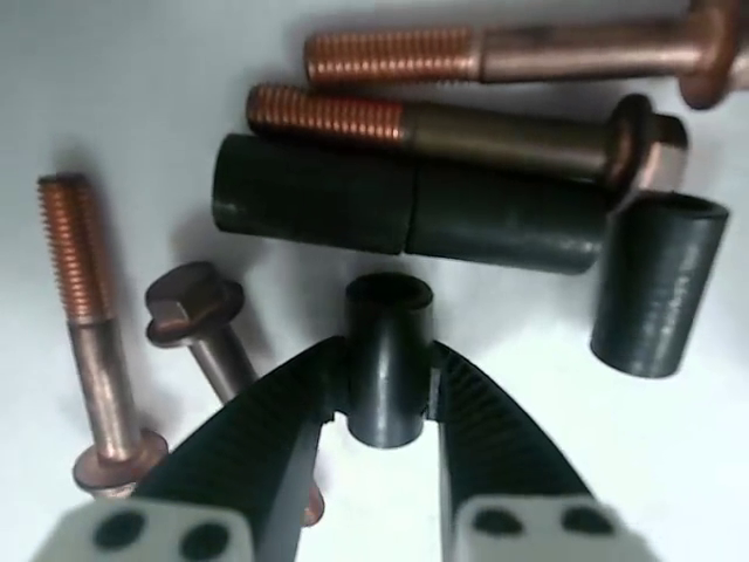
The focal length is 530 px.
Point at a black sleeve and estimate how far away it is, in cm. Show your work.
Location: (386, 334)
Opposite edges: (387, 449), (389, 272)
Apparent size = √((389 − 387)² + (449 − 272)²) = 177 px
Real size ≈ 3.8 cm
Depth = focal length × real size / apparent size = 530 × 3.8 / 177 = 11.4 cm
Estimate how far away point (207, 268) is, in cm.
10.9
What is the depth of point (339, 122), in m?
0.092
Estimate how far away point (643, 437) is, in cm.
13.3
